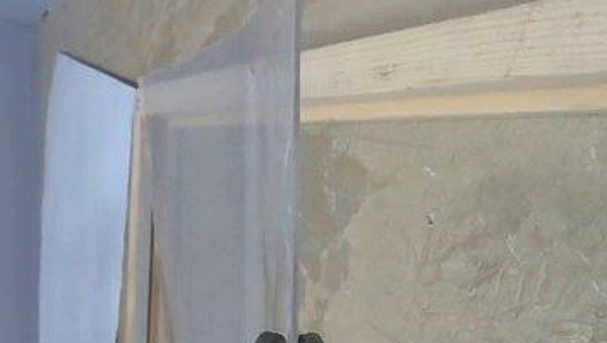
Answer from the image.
Question: What's the range from the camera to the spot at pixel [470, 213]?
Answer: 192 mm

Question: How far off is the spot at pixel [67, 180] from the spot at pixel [129, 129]?
Answer: 181 mm

Question: What is the Euclidean distance between the spot at pixel [60, 240] and the spot at pixel [426, 84]?
Answer: 530 mm

Question: Report the depth value at the spot at pixel [426, 84].
Answer: 182 mm

Question: Which has the larger distance to the camera, the spot at pixel [129, 129] or the spot at pixel [60, 240]?
Answer: the spot at pixel [60, 240]

